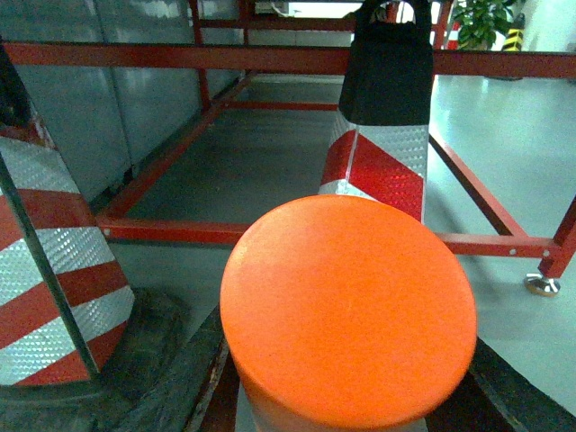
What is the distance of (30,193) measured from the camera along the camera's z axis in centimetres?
48.8

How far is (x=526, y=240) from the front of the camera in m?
0.901

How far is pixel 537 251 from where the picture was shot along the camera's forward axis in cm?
89.2

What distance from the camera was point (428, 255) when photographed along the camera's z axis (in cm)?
6.5

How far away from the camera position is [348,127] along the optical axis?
18.32 inches

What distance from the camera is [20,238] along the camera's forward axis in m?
0.482

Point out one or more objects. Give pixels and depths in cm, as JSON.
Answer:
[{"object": "capacitor", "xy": [349, 306], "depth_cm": 6.1}]

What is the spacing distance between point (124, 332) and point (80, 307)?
0.518 feet

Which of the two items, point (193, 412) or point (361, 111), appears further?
point (361, 111)

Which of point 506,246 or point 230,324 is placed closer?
point 230,324

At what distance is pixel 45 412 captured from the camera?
0.591 metres

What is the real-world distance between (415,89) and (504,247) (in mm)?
624

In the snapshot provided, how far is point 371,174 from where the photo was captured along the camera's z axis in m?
0.478

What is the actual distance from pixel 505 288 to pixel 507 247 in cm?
14.6

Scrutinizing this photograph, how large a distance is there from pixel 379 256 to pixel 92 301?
0.651 metres

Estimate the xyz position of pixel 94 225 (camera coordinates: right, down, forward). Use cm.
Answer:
(-34.4, 0.0, 62.6)

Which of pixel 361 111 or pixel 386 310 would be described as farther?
pixel 361 111

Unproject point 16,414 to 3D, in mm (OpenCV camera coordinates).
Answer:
(-446, 305, 589)
